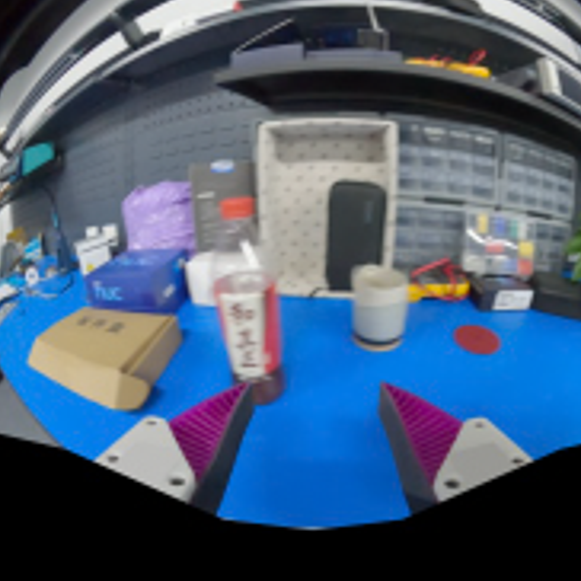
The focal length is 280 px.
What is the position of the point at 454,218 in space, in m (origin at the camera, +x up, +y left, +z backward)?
(0.213, -0.490, -0.712)

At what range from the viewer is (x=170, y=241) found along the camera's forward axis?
772mm

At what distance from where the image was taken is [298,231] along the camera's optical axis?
706 millimetres

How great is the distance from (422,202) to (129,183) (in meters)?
1.228

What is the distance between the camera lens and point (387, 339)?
449 millimetres

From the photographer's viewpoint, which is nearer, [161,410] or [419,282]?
[161,410]

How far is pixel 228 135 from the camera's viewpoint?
922 millimetres

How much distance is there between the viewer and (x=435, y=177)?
674 mm

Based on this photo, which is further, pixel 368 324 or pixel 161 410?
pixel 368 324

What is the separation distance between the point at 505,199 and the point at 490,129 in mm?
230

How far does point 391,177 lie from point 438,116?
48.9cm

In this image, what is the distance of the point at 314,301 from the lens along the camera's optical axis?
25.78 inches

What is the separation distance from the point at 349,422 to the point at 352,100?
3.059 ft

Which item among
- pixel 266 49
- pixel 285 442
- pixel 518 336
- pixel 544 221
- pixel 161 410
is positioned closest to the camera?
pixel 285 442

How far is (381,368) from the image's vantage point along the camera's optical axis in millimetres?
417

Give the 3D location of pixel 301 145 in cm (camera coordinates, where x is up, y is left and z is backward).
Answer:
(35.2, -2.2, -61.4)

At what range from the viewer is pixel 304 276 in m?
0.751
